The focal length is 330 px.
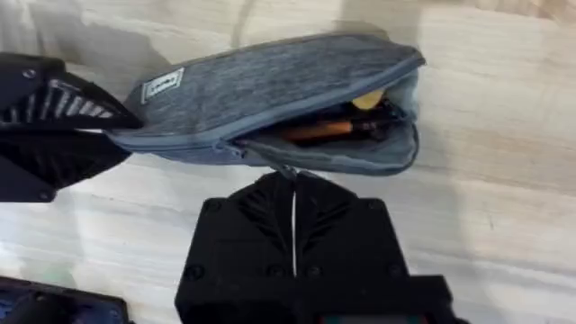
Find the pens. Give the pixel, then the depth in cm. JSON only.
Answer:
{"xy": [337, 129], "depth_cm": 23.8}

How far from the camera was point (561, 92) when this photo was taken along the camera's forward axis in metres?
0.26

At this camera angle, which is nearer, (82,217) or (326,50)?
(326,50)

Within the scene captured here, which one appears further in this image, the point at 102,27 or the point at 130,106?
the point at 102,27

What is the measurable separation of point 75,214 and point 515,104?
1.460 feet

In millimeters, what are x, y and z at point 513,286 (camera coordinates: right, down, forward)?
(232, 136, 344)

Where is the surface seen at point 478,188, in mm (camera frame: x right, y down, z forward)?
(171, 28, 302)

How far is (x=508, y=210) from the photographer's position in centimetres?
30.8

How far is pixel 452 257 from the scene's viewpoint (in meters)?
0.34

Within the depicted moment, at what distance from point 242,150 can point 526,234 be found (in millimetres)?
289

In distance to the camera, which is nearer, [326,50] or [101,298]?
[326,50]

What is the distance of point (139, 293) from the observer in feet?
1.33

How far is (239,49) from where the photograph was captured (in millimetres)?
272

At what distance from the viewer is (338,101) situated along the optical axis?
0.668 feet

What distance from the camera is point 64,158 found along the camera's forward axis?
0.21m

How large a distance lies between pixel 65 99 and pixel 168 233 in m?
0.20

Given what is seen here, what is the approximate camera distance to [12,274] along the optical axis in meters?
0.41

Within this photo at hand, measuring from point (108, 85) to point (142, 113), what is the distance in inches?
3.51
